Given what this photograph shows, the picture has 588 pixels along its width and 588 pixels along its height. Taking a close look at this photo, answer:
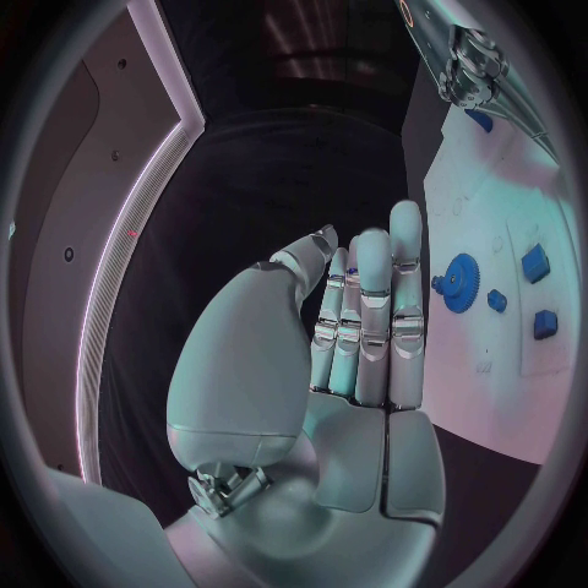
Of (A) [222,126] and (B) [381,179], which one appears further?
(A) [222,126]

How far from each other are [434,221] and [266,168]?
75.1cm

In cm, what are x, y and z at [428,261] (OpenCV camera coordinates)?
(24.1, -4.9, 24.7)

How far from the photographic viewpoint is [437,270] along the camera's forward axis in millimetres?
212

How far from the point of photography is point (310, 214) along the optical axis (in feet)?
2.05

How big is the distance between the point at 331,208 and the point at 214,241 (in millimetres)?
504

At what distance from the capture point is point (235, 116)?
93.6cm

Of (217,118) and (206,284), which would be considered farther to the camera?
(217,118)

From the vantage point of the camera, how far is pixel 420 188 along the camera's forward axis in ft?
0.96

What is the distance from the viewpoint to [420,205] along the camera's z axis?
29.0cm

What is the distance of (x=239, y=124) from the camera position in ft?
3.02

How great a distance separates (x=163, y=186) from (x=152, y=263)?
1.618 feet

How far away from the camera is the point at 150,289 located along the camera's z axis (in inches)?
26.14

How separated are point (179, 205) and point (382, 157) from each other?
1.10 m

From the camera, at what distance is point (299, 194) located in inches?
25.92

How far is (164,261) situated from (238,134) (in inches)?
31.31

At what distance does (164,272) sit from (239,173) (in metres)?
0.56

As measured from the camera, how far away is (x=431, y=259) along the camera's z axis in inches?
9.27

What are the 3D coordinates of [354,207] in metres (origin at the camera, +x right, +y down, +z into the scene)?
(0.230, -0.277, 0.603)

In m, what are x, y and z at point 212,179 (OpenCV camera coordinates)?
(-0.471, -0.518, 0.780)
